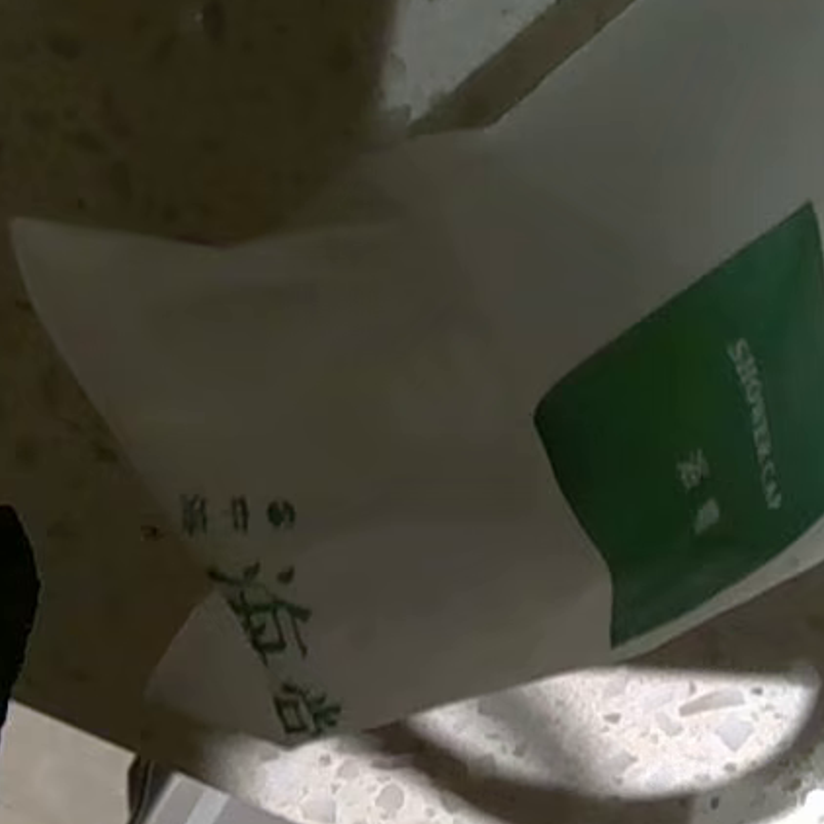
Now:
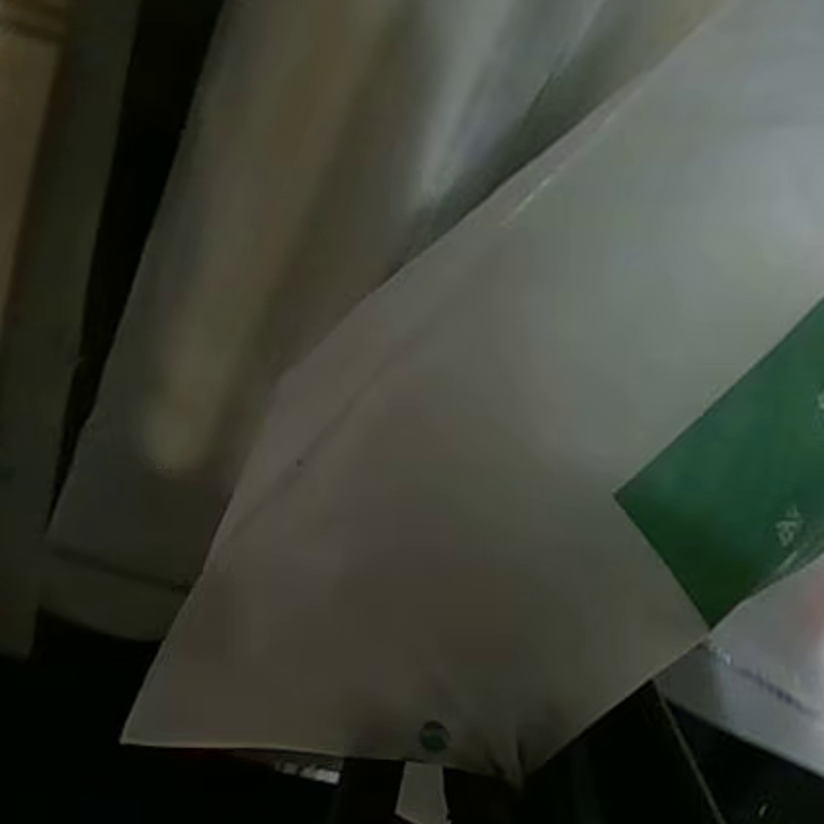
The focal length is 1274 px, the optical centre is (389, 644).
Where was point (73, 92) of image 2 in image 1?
out of view
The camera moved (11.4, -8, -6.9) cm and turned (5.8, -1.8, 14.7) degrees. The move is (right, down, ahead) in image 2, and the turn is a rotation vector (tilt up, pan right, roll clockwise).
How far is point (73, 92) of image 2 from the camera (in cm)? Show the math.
In image 1: out of view, so can't triangulate
Estimated depth ≈ 12.0 cm
